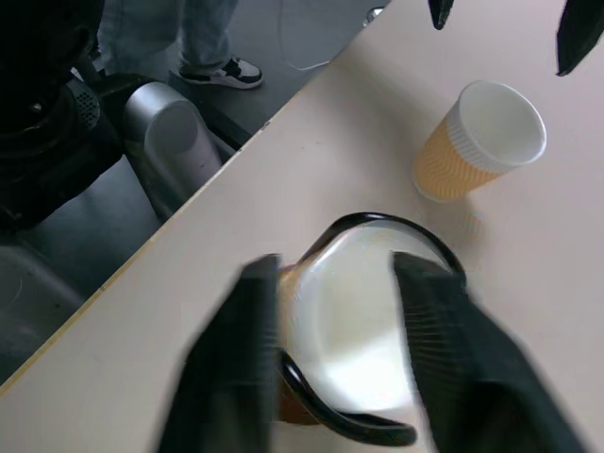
the surface at (260, 242) depth from viewpoint:
11 inches.
the surface at (301, 105) depth from viewpoint:
13 inches.
the surface at (253, 161) depth from viewpoint:
12 inches.
the surface at (323, 201) depth from viewpoint:
12 inches.
